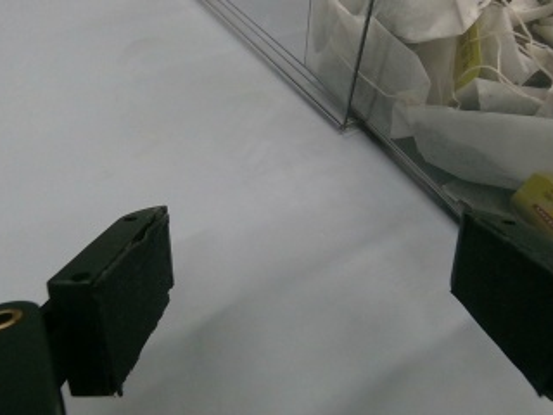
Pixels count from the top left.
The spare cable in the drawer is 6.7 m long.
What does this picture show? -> It shows a pale surface seen between two dark gripper jaws, with a clear container at the upper right holding white pouches, strings and yellow tags.
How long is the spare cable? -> The spare cable is 6.7 m long.
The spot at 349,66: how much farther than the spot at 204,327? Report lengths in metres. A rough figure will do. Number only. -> 0.04
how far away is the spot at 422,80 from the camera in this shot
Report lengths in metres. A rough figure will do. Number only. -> 0.13
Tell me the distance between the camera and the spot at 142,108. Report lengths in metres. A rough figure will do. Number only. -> 0.18
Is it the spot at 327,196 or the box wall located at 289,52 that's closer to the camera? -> spot at 327,196
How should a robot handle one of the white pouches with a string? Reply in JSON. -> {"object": "white pouch", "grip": "gentle pinch on the pouch", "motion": "lift slowly straight up", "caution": "avoid tearing it or tangling the strings"}
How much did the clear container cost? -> The photo can't show what the clear container cost.
